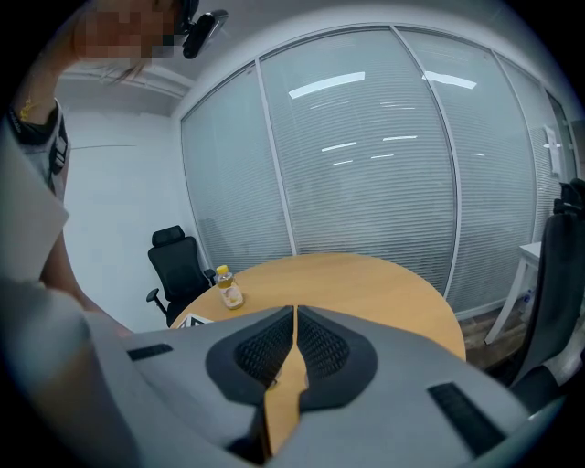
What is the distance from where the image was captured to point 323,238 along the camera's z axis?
89.0 centimetres

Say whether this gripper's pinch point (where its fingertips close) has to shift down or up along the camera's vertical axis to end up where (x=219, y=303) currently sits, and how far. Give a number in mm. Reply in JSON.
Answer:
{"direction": "down", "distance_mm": 233}

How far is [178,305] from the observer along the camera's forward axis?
1051 millimetres

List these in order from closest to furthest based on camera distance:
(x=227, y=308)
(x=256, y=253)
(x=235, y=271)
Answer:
1. (x=227, y=308)
2. (x=256, y=253)
3. (x=235, y=271)

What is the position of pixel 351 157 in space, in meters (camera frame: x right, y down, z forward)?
(0.325, -0.461, 0.693)

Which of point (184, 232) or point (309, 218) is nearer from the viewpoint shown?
point (309, 218)

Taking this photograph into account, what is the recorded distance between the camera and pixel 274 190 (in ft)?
3.002

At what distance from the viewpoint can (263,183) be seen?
36.47 inches

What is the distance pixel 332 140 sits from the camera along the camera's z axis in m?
0.699

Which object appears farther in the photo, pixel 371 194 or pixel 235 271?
pixel 235 271

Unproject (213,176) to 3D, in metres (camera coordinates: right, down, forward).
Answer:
(-0.720, -0.545, 1.068)

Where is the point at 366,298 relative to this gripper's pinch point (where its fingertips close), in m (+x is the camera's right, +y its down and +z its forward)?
(0.248, 0.150, 0.308)

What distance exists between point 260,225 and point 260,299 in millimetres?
621

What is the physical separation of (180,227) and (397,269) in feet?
6.022

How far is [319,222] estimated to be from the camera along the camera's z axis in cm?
87.2

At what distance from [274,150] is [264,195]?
314mm

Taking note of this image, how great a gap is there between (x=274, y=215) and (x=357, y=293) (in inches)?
28.75

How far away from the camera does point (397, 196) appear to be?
0.663 metres

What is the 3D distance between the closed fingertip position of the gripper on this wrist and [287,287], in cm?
50.4

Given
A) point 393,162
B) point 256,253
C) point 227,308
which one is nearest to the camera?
point 227,308

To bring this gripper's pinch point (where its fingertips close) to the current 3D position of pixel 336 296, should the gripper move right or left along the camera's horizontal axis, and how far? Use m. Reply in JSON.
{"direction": "right", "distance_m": 0.158}

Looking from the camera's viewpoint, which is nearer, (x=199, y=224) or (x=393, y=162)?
(x=393, y=162)

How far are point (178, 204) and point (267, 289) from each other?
153.3 cm

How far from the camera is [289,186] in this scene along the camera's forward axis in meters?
0.872

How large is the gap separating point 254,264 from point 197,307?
2.197 ft

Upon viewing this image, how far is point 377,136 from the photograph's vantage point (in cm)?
60.6

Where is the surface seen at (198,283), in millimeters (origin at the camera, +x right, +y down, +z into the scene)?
(-1032, 492, 1279)
